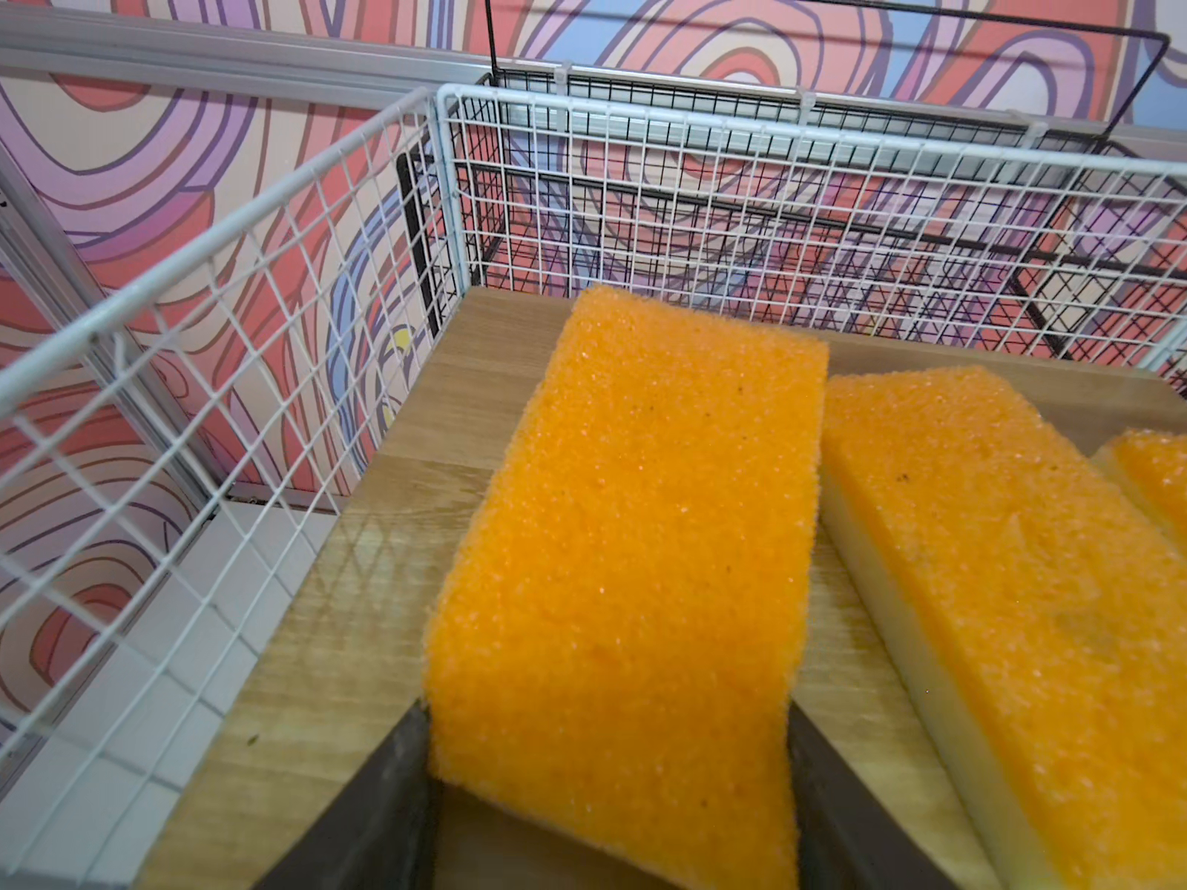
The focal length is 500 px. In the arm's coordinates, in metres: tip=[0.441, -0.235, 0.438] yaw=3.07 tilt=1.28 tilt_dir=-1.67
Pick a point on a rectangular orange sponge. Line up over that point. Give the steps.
Rectangular orange sponge: at (1110, 696)
Where the gripper would land: (598, 725)
Error right in the picture: about 0.090 m
Error up in the picture: about 0.000 m
Picture right, in the arm's axes = (cos(yaw), sin(yaw)) = (cos(3.07), sin(3.07)) = (-0.997, 0.072)
Picture up, in the arm's axes = (-sin(yaw), cos(yaw)) = (-0.072, -0.997)
Move = error right * picture right + error up * picture up = 0.090 * (-0.997, 0.072) + 0.000 * (-0.072, -0.997) = (-0.090, 0.006) m
Target = tip + move = (0.441, -0.235) + (-0.090, 0.006) = (0.351, -0.229) m
Length of the move = sqrt((-0.090)^2 + 0.006^2) = 0.090 m
Lined up before moving (within 0.02 m)? 0.090 >= 0.02, so no
